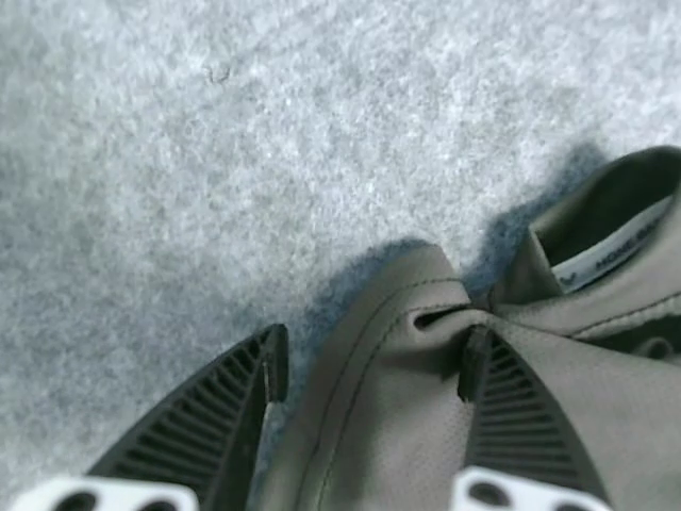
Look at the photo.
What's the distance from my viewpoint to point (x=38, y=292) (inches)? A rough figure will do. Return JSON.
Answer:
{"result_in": 5}
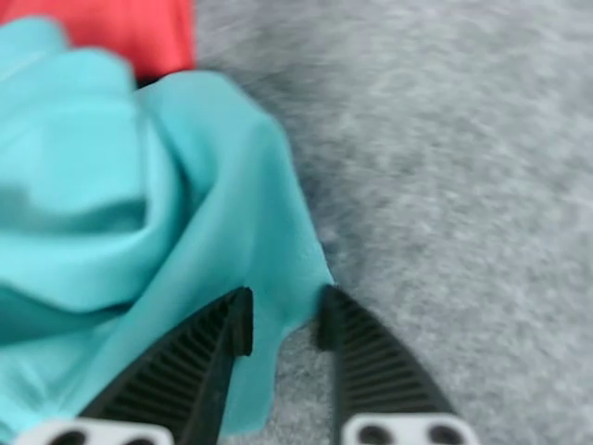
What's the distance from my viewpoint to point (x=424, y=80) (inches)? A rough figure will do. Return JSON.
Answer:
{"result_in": 5}
